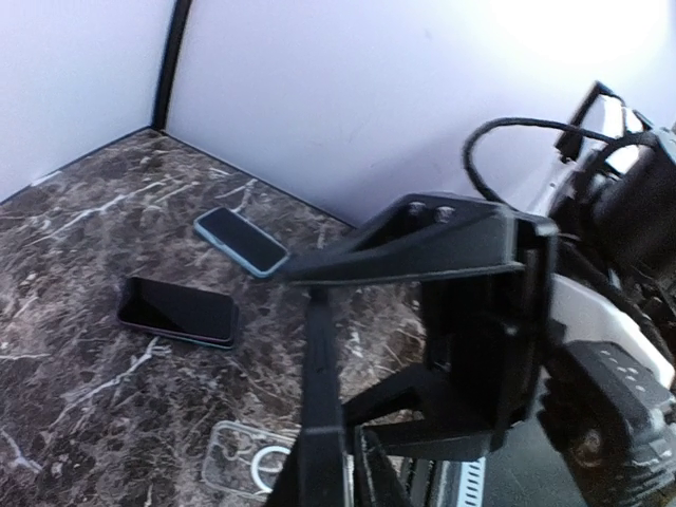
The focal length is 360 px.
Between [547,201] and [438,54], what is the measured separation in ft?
1.053

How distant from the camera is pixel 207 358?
40.3cm

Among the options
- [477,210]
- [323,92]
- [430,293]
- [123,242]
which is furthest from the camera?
[323,92]

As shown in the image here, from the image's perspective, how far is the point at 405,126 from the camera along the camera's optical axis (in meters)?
0.646

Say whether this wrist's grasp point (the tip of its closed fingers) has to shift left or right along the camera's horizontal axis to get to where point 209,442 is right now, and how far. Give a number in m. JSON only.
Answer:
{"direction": "left", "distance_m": 0.128}

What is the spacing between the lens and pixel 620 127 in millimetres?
286

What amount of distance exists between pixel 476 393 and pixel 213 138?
795mm

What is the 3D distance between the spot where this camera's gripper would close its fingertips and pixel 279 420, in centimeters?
32.1

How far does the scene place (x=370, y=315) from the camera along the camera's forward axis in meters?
0.556

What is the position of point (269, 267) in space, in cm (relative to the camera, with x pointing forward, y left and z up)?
(53.8, 8.9, -1.9)

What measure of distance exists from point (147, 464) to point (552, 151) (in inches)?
30.32

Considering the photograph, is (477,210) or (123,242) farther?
(123,242)

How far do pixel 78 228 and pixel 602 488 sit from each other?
60.9 cm

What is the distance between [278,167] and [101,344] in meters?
0.537

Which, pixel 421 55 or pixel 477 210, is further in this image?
pixel 421 55

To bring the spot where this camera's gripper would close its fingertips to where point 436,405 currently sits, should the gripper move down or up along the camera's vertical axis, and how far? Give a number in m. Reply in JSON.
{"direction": "down", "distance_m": 0.020}

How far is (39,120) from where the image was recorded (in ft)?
1.470

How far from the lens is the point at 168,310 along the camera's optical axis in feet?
1.353

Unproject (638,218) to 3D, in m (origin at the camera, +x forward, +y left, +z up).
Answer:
(0.126, -0.145, 0.017)

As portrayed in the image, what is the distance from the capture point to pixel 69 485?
0.764 ft

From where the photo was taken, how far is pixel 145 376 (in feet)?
1.159

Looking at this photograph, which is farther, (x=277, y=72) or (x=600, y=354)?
(x=277, y=72)

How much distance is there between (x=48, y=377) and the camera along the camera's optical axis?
29.7 centimetres

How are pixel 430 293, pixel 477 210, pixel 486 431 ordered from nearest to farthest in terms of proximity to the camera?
pixel 477 210 < pixel 486 431 < pixel 430 293

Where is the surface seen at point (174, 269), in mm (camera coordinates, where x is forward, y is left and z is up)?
(479, 217, -21)

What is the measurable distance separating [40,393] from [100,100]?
55.6cm

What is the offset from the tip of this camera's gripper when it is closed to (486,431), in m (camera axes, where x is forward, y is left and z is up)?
(0.048, -0.069, -0.026)
